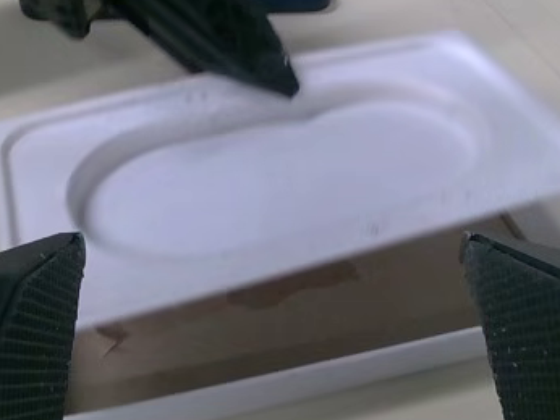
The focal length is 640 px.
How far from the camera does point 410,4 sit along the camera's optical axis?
353 millimetres

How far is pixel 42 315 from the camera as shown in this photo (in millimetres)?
78

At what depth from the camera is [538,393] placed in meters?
0.083

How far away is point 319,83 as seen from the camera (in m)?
0.215

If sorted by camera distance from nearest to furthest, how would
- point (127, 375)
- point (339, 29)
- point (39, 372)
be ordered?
point (39, 372) < point (127, 375) < point (339, 29)

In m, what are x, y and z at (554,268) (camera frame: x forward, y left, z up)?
(0.083, -0.034, -0.007)

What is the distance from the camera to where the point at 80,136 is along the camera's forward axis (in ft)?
0.655

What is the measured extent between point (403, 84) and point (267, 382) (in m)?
0.108

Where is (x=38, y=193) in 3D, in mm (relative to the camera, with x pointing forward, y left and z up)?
(187, 73, 5)

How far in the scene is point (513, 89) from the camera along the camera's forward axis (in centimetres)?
22.7

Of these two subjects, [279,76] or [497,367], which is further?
[279,76]

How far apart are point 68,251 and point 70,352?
0.015 metres

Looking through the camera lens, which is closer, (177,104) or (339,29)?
(177,104)

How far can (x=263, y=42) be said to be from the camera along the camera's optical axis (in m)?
0.201

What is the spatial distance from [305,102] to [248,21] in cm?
3.2

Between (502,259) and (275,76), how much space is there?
12.2 centimetres

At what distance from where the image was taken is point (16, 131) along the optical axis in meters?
0.207

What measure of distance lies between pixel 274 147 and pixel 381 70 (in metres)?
0.049

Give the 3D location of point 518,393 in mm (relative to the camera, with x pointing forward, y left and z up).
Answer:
(88, -32, -25)

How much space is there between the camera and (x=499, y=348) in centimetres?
9.5

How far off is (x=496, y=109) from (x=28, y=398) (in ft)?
0.605

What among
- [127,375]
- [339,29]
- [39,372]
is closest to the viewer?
[39,372]
